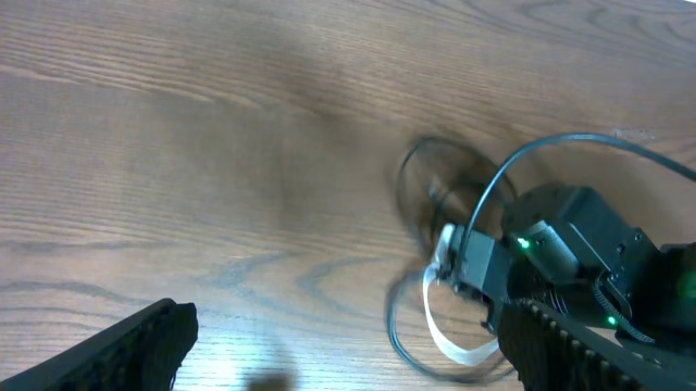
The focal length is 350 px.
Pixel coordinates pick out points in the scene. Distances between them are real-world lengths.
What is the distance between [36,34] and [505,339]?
1.912 feet

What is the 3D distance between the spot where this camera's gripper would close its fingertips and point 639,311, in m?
0.24

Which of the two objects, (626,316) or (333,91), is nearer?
(626,316)

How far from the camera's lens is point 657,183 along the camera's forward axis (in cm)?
56.4

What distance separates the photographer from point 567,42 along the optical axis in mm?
594

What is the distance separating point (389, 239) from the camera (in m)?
0.45

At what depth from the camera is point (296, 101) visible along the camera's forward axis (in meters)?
0.47

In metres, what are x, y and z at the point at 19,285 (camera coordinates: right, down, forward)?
(-0.342, 0.092, 0.361)

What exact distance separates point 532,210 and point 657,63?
1.971ft

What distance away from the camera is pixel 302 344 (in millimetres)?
403

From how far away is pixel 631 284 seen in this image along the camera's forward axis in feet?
0.78

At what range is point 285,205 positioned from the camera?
1.428 feet

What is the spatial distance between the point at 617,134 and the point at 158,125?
684mm

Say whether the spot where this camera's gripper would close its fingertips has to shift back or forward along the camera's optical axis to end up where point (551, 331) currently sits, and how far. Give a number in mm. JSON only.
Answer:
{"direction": "back", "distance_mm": 20}

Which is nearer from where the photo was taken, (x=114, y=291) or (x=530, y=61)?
(x=114, y=291)

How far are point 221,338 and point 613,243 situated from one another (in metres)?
0.38

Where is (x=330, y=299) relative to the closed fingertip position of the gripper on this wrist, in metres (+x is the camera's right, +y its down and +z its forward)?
(-0.024, 0.089, 0.325)

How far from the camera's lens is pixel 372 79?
1.644 ft

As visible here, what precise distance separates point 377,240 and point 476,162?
7.39 inches

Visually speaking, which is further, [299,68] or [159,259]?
[299,68]

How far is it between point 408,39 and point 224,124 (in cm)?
29.8

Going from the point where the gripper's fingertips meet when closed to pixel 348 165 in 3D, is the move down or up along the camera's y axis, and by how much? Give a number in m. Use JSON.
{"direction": "up", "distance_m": 0.073}

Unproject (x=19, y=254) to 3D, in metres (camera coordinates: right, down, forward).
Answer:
(-0.348, 0.062, 0.367)

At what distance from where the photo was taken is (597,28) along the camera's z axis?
617 mm

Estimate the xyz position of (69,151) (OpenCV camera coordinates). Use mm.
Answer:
(-322, -51, 399)

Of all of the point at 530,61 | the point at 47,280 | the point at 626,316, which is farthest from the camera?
the point at 530,61

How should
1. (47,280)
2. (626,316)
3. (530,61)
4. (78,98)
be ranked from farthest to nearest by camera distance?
(530,61), (78,98), (47,280), (626,316)
